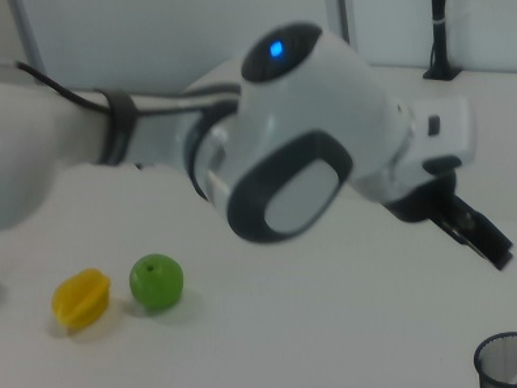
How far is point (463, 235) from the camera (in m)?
0.735
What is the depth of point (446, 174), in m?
0.735
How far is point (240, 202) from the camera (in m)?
0.620
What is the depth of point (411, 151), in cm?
67.3
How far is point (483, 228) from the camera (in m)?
0.738
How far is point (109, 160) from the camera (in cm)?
66.7
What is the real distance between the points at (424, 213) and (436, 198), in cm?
1.8
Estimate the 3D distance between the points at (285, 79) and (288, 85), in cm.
0.5
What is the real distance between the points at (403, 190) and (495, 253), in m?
0.126
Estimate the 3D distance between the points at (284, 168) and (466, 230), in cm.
20.7
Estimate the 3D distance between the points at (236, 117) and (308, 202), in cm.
8.8
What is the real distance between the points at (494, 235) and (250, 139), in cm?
26.4
